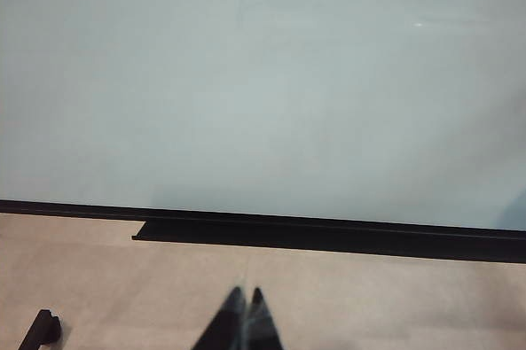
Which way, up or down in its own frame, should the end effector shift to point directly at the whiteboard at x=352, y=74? down
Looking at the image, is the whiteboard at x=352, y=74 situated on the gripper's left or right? right
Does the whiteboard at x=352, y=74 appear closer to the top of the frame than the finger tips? yes
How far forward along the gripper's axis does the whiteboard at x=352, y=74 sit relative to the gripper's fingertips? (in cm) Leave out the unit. 38.3
